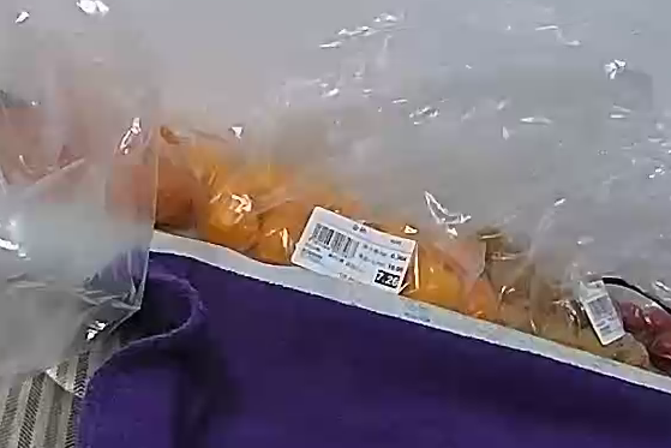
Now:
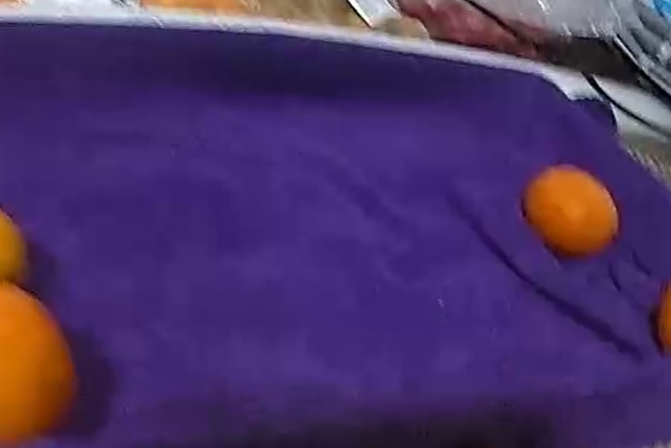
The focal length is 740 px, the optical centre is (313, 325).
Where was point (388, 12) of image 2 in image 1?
[618, 332]
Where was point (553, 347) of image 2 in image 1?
out of view
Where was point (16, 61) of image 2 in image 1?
[301, 339]
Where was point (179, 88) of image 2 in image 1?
[442, 396]
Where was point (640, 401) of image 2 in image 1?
out of view
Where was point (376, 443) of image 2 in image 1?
out of view
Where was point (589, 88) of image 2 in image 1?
out of view
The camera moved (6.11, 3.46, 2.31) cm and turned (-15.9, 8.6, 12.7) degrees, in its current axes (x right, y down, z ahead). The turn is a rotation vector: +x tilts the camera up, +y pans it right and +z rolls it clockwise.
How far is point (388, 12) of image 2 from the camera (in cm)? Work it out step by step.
In image 1: (618, 332)
Lens distortion: too large to triangulate
Depth by eye ≈ 39.1 cm
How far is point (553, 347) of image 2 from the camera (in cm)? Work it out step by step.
In image 1: out of view, so can't triangulate
Depth by eye ≈ 25.6 cm
